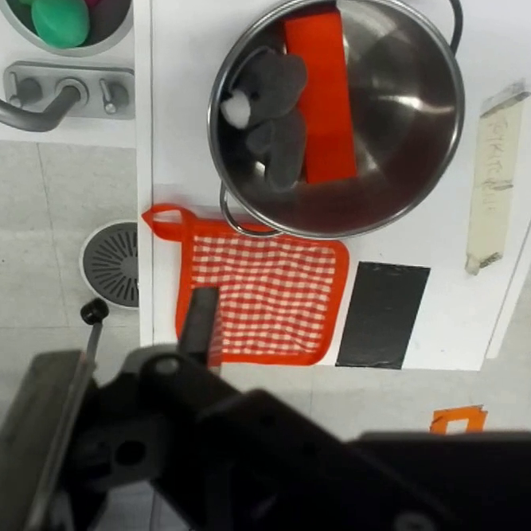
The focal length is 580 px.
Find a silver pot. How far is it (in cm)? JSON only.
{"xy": [407, 95], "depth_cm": 30.6}
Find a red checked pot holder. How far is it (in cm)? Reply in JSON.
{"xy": [279, 275], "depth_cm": 37.0}
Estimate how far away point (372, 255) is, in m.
0.37
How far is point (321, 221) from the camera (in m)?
0.31
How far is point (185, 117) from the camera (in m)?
0.33
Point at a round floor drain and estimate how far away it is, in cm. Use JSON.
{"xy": [109, 267], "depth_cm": 129.4}
